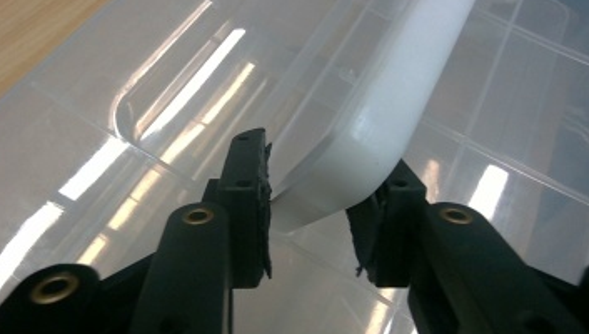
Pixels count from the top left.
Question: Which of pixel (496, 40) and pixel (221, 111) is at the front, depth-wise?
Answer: Pixel (221, 111) is nearer the lens.

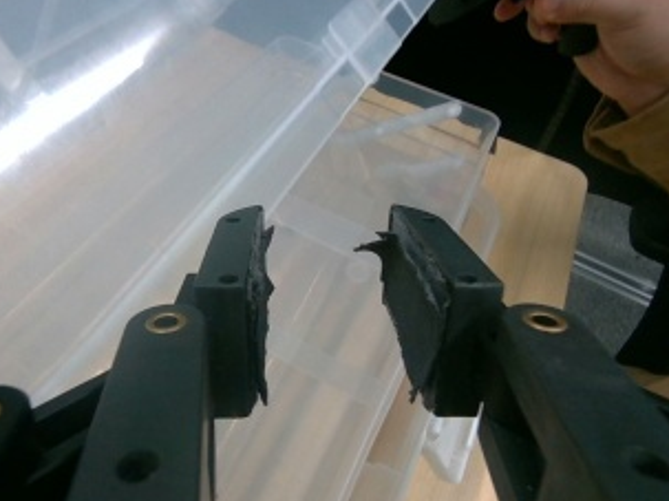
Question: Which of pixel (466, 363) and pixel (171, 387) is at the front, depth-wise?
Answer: Pixel (171, 387) is nearer the lens.

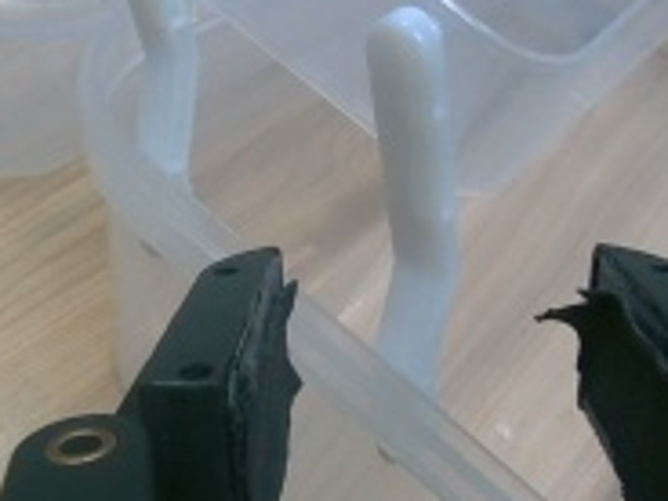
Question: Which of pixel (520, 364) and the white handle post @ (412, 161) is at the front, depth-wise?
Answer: The white handle post @ (412, 161) is nearer the lens.

